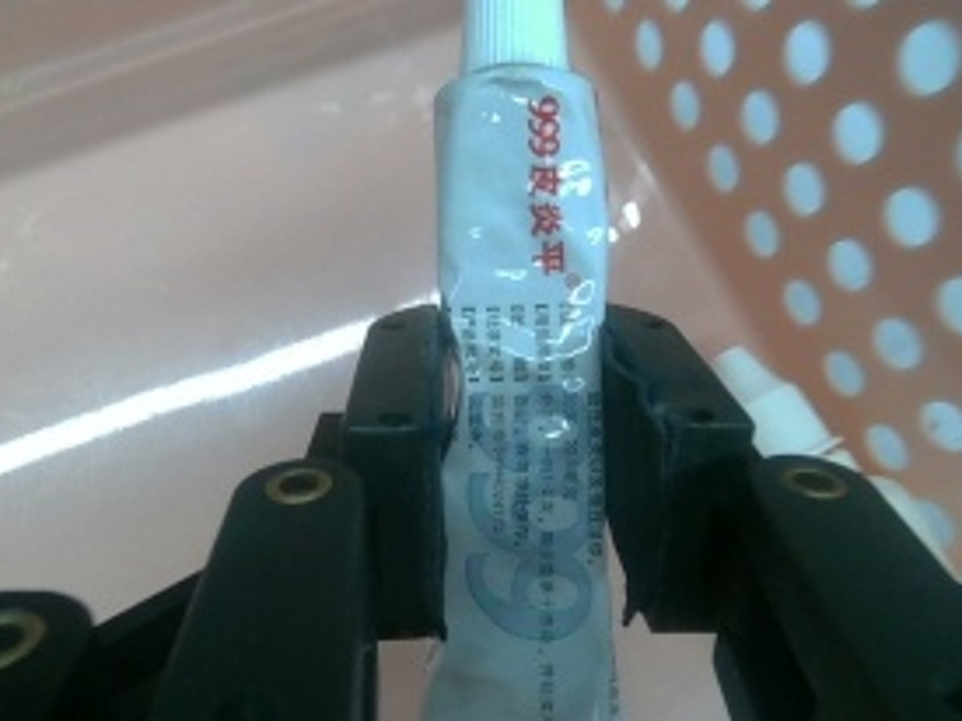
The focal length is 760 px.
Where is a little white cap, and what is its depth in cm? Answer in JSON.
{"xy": [515, 43], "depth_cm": 9.2}
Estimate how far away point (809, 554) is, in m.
0.067
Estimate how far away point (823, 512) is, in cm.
7.3
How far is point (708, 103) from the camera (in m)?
0.141
